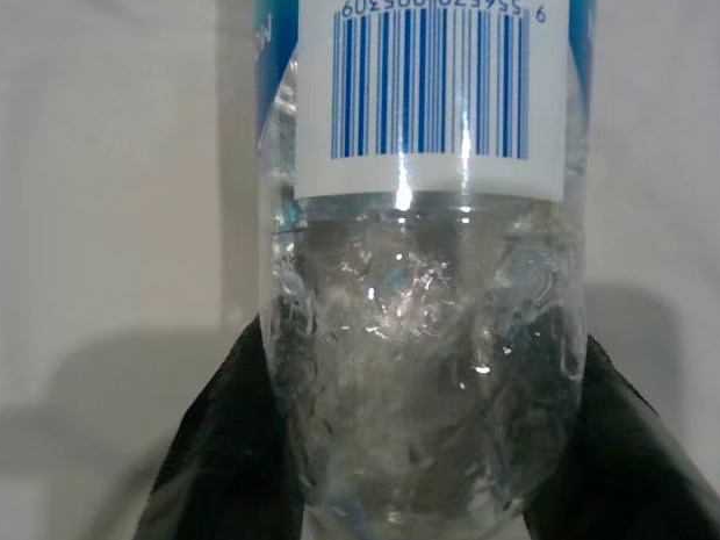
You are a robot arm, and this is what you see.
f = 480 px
- Could you estimate how far the bottle at (x=427, y=326) is from the camera?
- Somewhere near 2.6 inches.
- Is pixel (x=44, y=331) farther from the camera than pixel (x=419, y=246)? Yes or no?
- yes
- Please determine how far apart pixel (x=498, y=138) and pixel (x=432, y=325) are.
- Somewhere around 1.1 inches.
- From this vantage point, how far off is pixel (x=59, y=175)?
- Approximately 4.4 inches.
- Pixel (x=195, y=200) is less than 8 inches from camera, true? Yes or no?
- yes
- From this vantage point, how far off is pixel (x=432, y=325)?
- Around 2.6 inches.
- Using depth, how far is pixel (x=59, y=175) from the bottle at (x=427, y=326)?
- 3.8 inches
- What is the distance between pixel (x=44, y=331) and pixel (x=419, y=246), measured point to point?
- Best guess: 3.6 inches.
